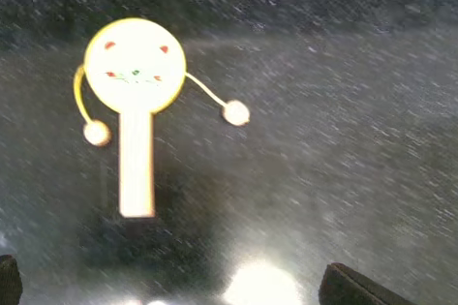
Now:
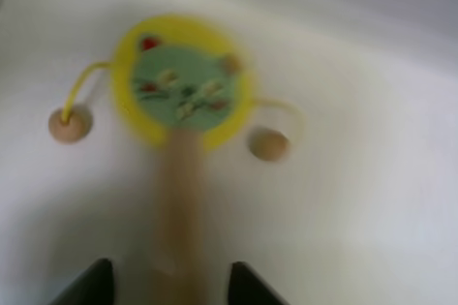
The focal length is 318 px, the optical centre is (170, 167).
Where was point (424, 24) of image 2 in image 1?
out of view
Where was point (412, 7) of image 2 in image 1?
out of view
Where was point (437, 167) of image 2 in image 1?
out of view
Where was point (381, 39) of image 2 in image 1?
out of view
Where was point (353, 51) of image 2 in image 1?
out of view
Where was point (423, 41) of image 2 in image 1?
out of view
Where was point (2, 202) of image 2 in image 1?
out of view
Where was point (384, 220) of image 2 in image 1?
out of view
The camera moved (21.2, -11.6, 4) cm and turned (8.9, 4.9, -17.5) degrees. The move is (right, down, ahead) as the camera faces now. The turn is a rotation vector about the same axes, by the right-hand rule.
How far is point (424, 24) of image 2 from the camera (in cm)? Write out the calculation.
Same point in image 1: out of view, so can't triangulate
Estimated depth: about 14.3 cm
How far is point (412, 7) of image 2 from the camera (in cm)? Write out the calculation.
Same point in image 1: out of view, so can't triangulate
Estimated depth: about 14.3 cm
